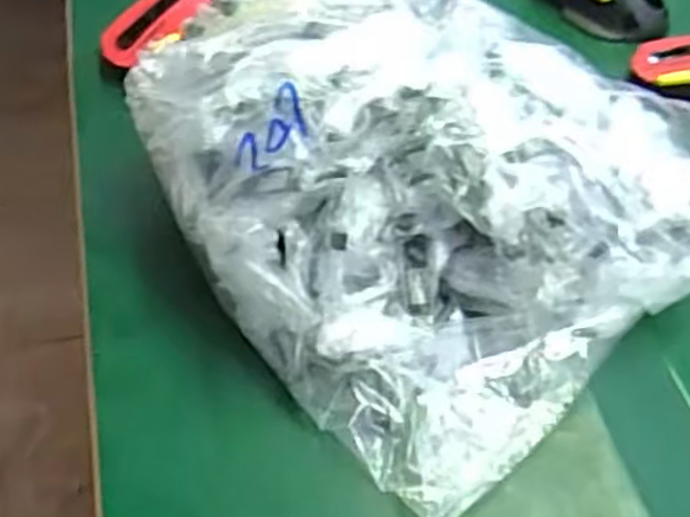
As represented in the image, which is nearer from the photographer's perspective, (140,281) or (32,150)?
(140,281)

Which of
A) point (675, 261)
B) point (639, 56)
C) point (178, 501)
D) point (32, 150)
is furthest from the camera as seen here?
point (32, 150)

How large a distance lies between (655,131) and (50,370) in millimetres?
983

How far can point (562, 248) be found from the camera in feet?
1.47

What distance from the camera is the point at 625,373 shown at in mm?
443

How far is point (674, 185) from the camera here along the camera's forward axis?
456mm

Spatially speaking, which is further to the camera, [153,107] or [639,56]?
[639,56]

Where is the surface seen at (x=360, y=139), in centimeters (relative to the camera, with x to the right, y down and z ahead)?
(0.8, -6.2, 45.3)

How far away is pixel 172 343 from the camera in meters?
0.47

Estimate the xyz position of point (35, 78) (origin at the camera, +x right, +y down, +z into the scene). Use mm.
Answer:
(-532, -310, 1497)

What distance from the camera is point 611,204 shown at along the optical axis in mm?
441

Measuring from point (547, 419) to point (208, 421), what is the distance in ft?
0.56

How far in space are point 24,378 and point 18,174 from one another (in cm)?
46.1

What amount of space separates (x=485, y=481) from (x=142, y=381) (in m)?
0.18

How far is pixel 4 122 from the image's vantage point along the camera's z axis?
61.33 inches

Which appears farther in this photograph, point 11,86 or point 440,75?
point 11,86

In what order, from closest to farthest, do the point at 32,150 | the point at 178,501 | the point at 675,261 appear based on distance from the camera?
the point at 178,501 < the point at 675,261 < the point at 32,150

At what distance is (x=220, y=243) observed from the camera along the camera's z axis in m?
0.43

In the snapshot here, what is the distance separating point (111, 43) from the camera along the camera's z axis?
1.889 feet

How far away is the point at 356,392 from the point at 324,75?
0.525ft

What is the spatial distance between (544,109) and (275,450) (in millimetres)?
224

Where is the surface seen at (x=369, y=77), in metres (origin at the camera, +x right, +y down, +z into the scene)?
(0.013, -0.092, 0.434)

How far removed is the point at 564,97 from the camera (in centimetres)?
45.6
